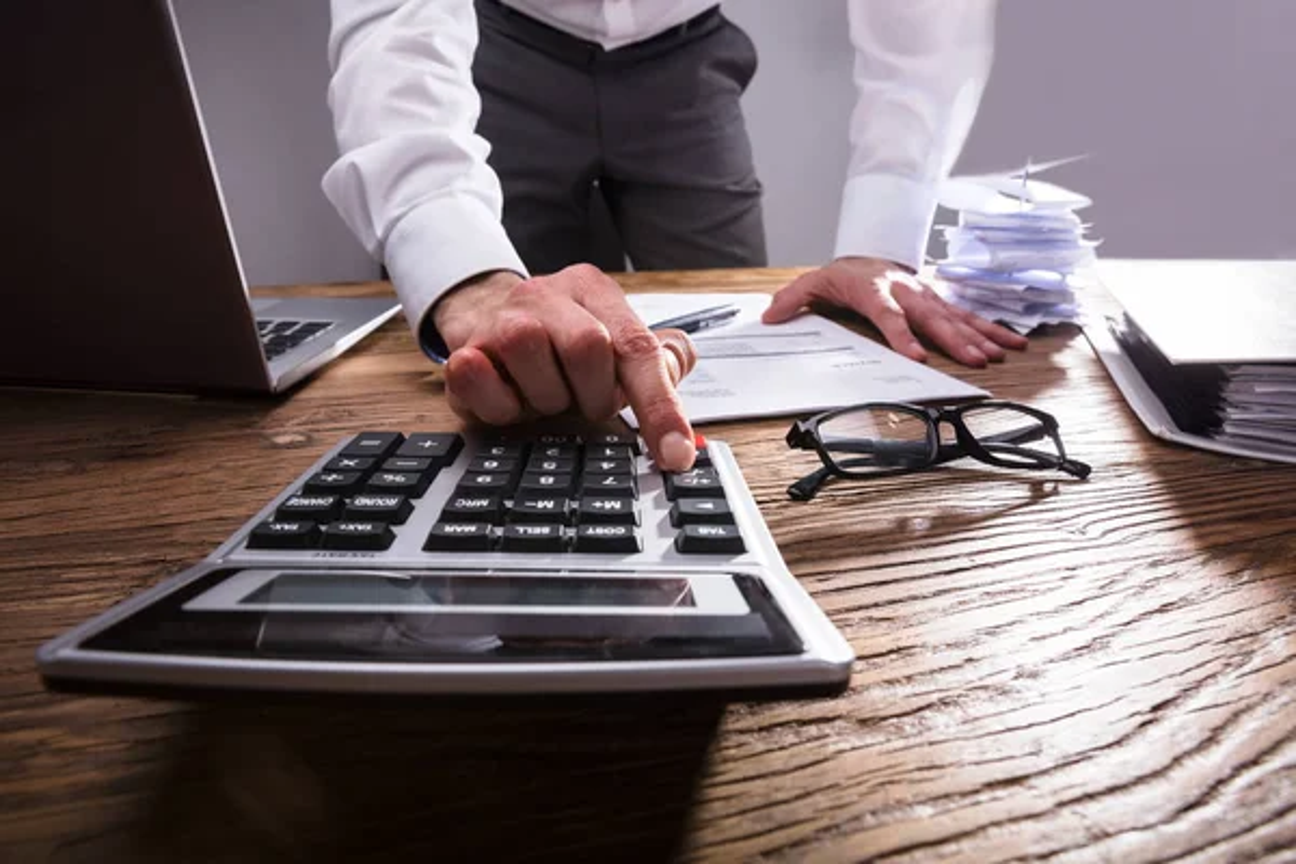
Is it more than 30 inches from the camera to the eyeglass lens at [878, 439]?
a: No
b: Yes
a
Depth of the pen from the viewer?
a: 26.8 inches
b: 13.0 inches
a
What's the distance from my viewpoint to point [1016, 685]?
a: 11.5 inches
b: 23.2 inches
c: 5.7 inches
a
